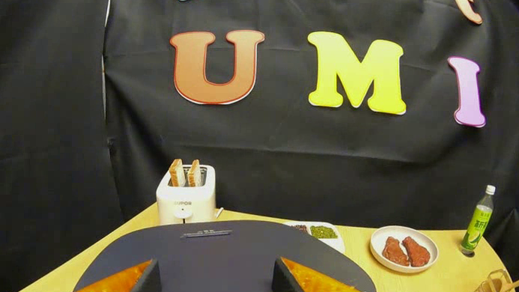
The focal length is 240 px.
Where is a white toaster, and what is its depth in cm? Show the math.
Position in the image: (186, 203)
Edge pixels: (156, 196), (214, 193)
Size in the image = sqrt((214 - 156)^2 + (196 - 193)^2) = 58 px
Actual size ≈ 12.8 cm
Distance = focal length * actual size / size in the image = 240 * 12.8 / 58 = 53.0 cm
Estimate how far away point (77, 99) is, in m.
0.74
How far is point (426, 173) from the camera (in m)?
0.67
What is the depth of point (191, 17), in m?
0.70
